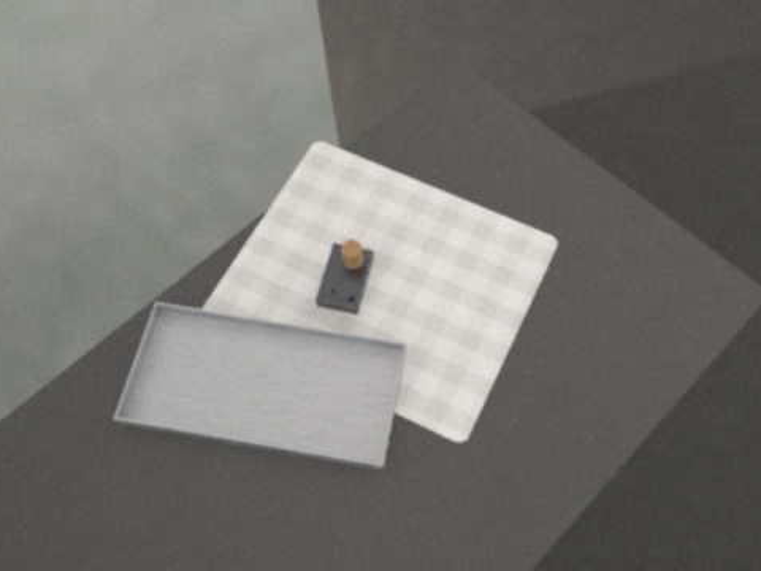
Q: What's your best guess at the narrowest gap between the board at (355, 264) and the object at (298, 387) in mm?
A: 35
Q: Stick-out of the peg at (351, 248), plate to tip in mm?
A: 31
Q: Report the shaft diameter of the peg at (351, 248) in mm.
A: 25
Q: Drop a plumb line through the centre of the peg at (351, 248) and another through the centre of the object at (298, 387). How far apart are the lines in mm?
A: 191
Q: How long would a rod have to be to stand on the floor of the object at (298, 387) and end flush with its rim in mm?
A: 19
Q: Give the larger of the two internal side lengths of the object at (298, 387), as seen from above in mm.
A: 313
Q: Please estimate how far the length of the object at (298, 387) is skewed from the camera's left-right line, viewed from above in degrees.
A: 11
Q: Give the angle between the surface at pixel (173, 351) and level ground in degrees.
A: 0
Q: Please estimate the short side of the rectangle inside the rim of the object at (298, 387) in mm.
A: 146
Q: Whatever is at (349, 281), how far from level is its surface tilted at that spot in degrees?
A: 0
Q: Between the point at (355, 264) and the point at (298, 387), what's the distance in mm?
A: 170
